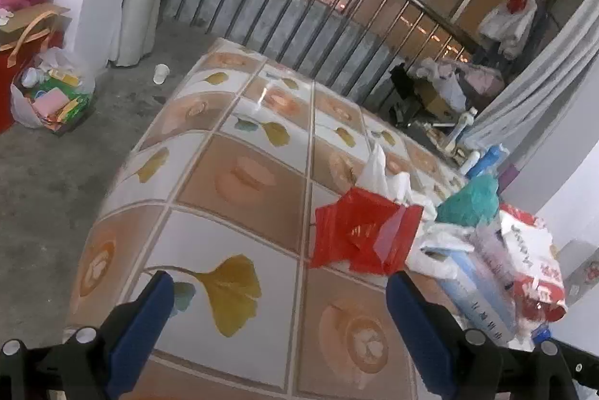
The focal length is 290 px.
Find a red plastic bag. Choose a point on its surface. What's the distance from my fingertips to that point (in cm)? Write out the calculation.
Where the fingertips would meet: pixel (275, 275), depth ~ 13.1 cm
Red plastic bag: pixel (366, 229), depth ~ 21.6 cm
Ahead = object depth - fingertip depth = 21.6 - 13.1 = 8.5 cm
Right of the fingertips ~ 6.9 cm
Down from the fingertips ~ -1.1 cm
Total distance = sqrt(ahead**2 + right**2 + down**2) = sqrt(8.5**2 + 6.9**2 + (-1.1)**2) = 11.0 cm
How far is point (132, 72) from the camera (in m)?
1.134
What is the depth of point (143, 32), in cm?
107.4
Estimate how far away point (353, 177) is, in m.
0.323
